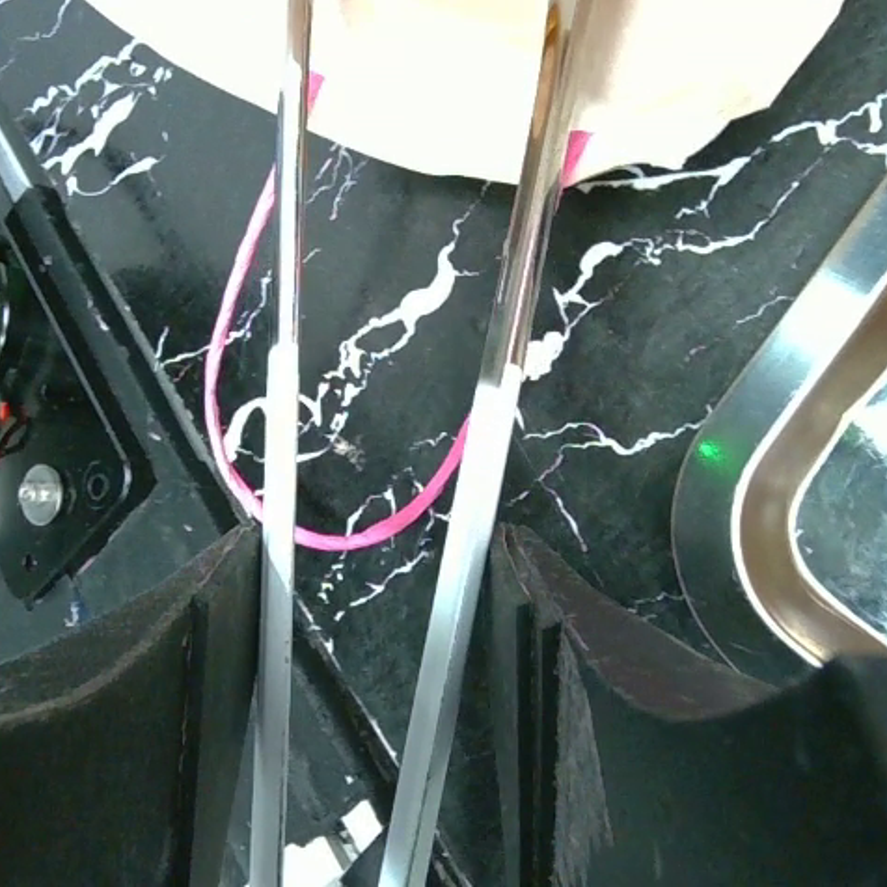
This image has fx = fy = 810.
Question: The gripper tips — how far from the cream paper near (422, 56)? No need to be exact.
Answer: Approximately 93 millimeters.

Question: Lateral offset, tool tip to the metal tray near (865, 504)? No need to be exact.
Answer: Right 93 millimeters.

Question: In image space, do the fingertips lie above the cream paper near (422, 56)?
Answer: No.

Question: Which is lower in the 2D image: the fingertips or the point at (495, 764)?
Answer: The point at (495, 764).

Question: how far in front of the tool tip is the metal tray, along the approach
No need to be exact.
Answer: Approximately 5 millimeters.

